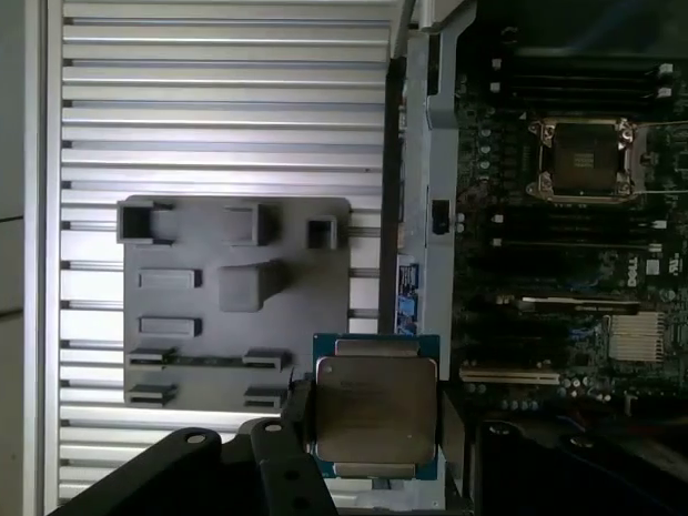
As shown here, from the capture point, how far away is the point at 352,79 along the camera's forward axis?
0.419m

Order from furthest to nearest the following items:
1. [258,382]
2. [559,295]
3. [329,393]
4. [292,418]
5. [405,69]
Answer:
[258,382] → [405,69] → [559,295] → [329,393] → [292,418]

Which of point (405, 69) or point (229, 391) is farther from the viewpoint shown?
point (229, 391)

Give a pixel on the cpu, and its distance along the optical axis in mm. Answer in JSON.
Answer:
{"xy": [374, 407], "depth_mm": 155}

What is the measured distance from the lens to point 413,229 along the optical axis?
1.007 ft

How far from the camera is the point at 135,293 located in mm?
422

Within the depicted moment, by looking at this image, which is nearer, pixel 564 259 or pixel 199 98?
pixel 564 259

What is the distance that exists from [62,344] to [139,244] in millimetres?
132

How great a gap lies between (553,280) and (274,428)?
0.352 meters

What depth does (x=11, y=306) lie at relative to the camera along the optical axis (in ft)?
2.201

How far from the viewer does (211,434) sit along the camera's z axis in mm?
103

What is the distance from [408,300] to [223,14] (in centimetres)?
33.5

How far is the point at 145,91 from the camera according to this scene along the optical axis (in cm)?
42.5

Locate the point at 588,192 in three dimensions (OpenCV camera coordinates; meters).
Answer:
(0.221, -0.059, 0.395)

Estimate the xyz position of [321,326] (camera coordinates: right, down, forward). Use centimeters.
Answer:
(-2.2, 6.6, 42.1)

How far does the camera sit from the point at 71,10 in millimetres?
426

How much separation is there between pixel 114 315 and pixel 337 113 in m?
0.296

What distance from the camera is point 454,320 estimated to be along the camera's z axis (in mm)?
401
